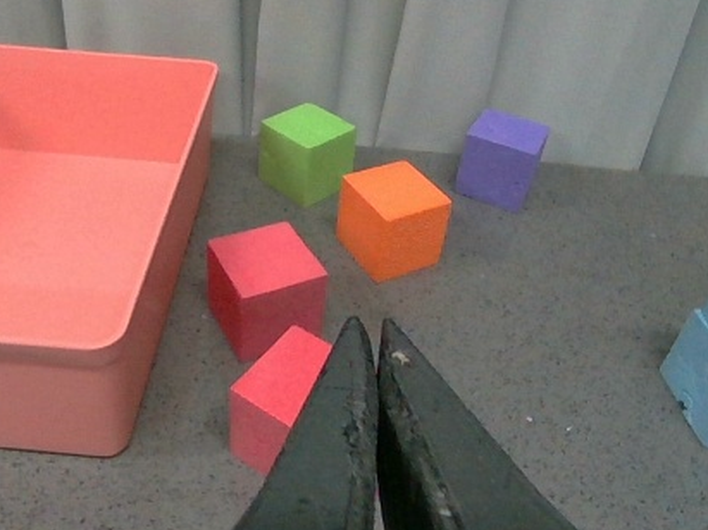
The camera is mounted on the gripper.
* **farther target (the surface at [216, 109], the surface at [369, 269]):** The surface at [216, 109]
* **larger camera distance the surface at [695, 184] or the surface at [531, 341]:** The surface at [695, 184]
* **Euclidean distance the surface at [695, 184] to the surface at [531, 341]:** 32 cm
* **the surface at [664, 291] camera depth:** 56 cm
* **the surface at [562, 221] distance to camera:** 62 cm
* **depth reading for the surface at [162, 152]:** 62 cm
